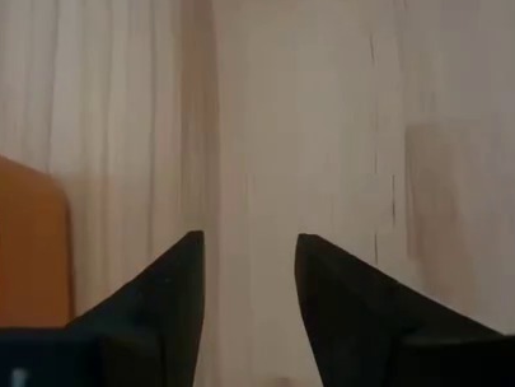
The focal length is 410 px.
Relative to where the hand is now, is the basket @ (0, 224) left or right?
left
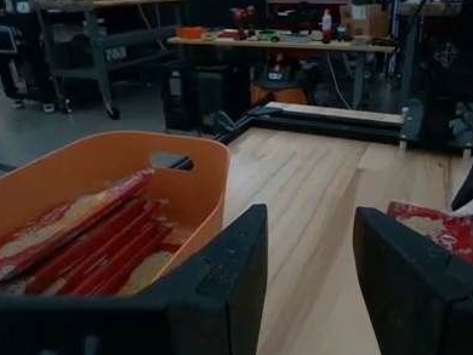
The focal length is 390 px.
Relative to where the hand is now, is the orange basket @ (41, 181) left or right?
left
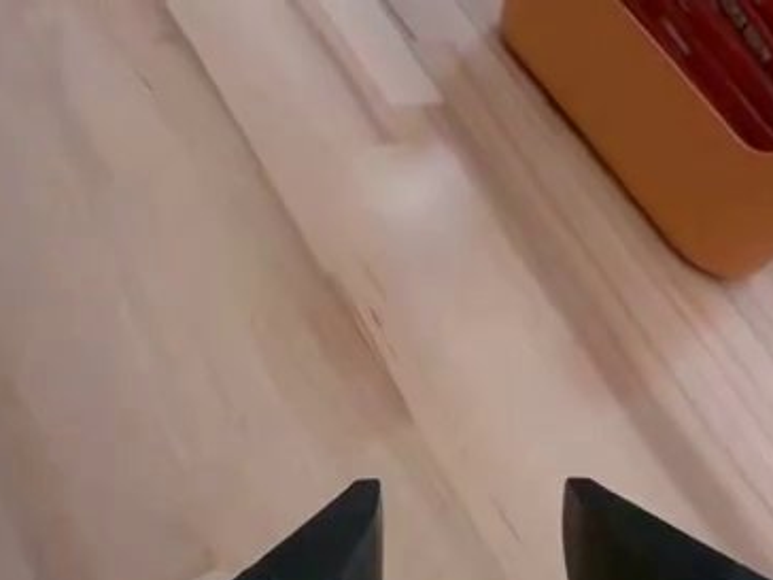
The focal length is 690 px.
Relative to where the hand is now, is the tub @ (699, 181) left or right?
right
